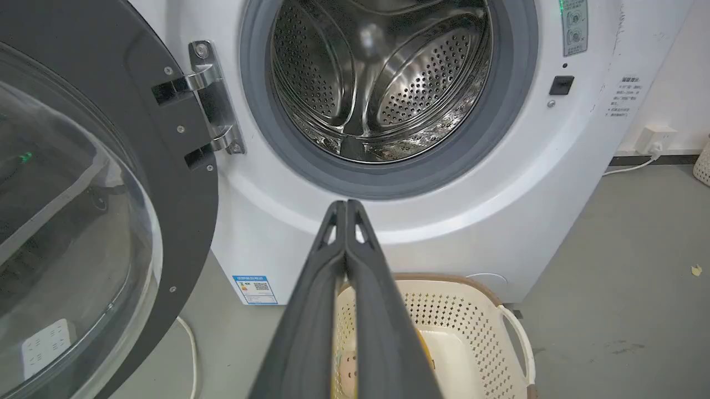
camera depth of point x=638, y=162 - 0.928 meters
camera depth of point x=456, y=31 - 0.351 meters
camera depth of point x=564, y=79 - 0.303 meters
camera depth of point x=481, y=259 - 0.475 meters
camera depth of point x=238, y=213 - 0.425 meters
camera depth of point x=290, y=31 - 0.346 meters
